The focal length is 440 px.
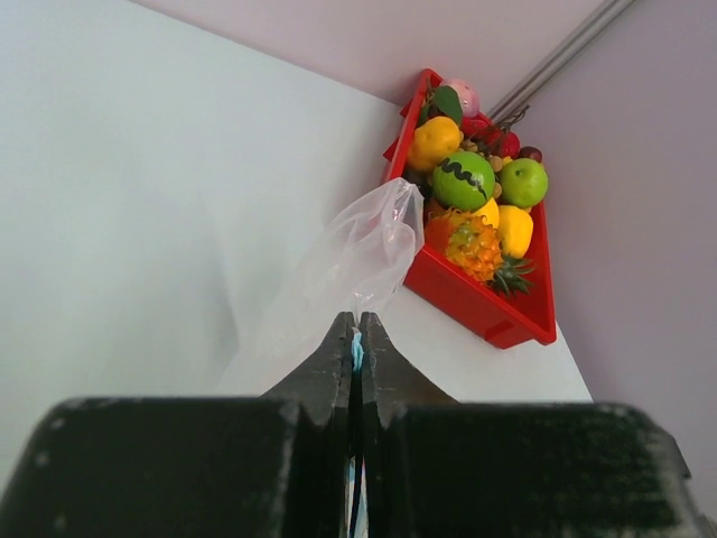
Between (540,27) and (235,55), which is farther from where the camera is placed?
(540,27)

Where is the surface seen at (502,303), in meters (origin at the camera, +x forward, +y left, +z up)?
(0.533, -0.176, -0.043)

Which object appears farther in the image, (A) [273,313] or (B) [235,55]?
(B) [235,55]

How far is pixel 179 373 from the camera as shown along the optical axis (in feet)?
1.118

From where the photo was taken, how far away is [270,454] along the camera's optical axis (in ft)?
0.107

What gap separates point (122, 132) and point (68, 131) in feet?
0.150

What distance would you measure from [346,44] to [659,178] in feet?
1.705

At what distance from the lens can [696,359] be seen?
2.031 feet

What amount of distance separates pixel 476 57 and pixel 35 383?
0.763 m

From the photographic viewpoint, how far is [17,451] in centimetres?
26.3

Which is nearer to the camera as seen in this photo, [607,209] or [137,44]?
[137,44]

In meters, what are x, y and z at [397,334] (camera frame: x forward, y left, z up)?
(0.509, -0.045, -0.077)

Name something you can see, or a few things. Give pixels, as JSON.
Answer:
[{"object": "clear crinkly bag", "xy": [359, 252]}]

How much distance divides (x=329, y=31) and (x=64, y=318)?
524 millimetres

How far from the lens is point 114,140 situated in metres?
0.413

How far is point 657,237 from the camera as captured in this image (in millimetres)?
665

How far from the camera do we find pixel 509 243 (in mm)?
675

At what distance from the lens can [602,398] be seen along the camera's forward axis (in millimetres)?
718
